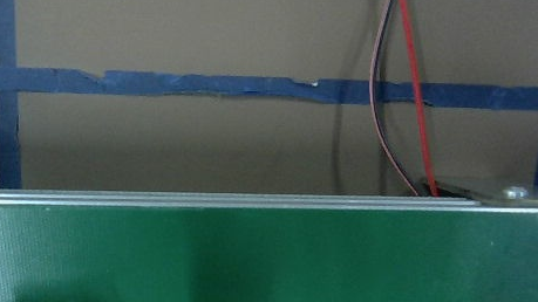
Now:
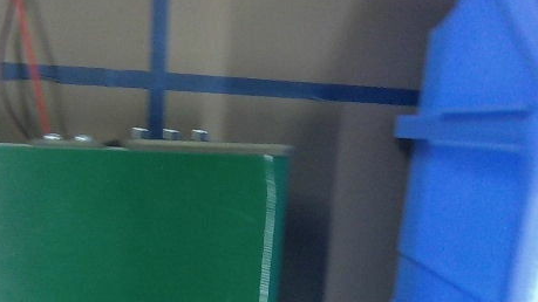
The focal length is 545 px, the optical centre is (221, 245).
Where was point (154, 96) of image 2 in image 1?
out of view
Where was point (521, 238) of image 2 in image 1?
out of view
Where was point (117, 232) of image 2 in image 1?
out of view
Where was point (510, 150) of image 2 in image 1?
out of view
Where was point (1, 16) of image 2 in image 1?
[365, 20]
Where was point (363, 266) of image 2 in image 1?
out of view
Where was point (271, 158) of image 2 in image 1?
out of view
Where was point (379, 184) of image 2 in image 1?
out of view
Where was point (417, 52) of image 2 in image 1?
out of view
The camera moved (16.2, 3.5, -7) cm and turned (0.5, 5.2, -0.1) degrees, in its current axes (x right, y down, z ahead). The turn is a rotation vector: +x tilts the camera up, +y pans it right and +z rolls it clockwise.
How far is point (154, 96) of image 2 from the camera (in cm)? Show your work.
Same point in image 1: out of view, so can't triangulate
Depth ≈ 32.0 cm
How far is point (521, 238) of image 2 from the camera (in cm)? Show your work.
Same point in image 1: out of view, so can't triangulate
Depth ≈ 21.5 cm
